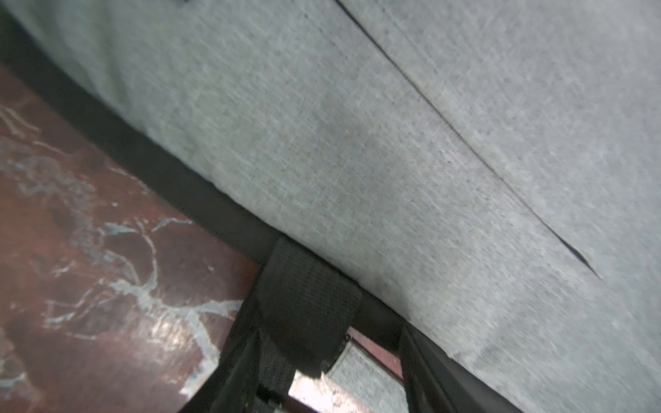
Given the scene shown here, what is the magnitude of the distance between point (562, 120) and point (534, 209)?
3.3 centimetres

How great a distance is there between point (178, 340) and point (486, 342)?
13.5 centimetres

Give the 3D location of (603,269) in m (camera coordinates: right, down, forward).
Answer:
(0.120, 0.026, 0.101)

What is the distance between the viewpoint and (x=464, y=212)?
0.315ft

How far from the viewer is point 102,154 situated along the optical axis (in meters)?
0.090

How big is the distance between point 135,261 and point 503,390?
6.73 inches

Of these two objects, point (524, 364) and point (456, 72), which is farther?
point (524, 364)

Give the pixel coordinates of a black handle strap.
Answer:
[304, 310]

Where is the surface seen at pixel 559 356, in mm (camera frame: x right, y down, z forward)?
(105, 64, 105)

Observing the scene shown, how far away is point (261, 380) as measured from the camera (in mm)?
83

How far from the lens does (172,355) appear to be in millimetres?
98

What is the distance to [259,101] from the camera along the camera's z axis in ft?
0.276

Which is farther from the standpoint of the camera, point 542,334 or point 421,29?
point 542,334

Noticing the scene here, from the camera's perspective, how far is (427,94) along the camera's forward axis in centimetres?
8.7

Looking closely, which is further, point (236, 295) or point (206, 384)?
point (236, 295)

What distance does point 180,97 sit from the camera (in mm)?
84

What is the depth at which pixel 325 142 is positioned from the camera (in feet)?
0.299

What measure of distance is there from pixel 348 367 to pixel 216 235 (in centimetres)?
8.6
